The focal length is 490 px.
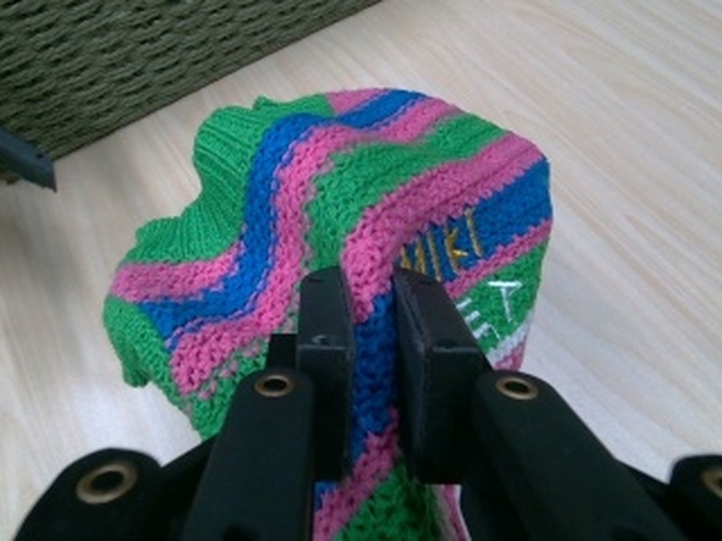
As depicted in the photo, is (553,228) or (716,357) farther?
(553,228)

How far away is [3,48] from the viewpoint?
0.262 m

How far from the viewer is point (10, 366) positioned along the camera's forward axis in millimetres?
268

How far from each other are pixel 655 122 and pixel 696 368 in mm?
153

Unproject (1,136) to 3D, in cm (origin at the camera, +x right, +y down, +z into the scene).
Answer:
(-18.3, -6.8, 23.2)

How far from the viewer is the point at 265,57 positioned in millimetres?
364

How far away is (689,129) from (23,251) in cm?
42.3

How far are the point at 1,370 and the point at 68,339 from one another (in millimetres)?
43

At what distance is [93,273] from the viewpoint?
0.955 ft

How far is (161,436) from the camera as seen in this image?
246mm

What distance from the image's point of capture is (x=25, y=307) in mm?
284

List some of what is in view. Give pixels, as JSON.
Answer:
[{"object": "striped knit", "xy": [346, 226]}]

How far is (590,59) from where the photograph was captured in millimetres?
340

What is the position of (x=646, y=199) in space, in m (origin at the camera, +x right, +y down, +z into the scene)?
(0.160, -0.040, 0.291)

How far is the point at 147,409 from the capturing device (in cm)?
25.3

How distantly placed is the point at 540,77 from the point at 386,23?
0.120 meters

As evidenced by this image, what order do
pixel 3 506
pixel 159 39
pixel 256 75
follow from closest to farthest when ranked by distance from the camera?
pixel 3 506
pixel 159 39
pixel 256 75

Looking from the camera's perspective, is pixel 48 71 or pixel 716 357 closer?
pixel 716 357
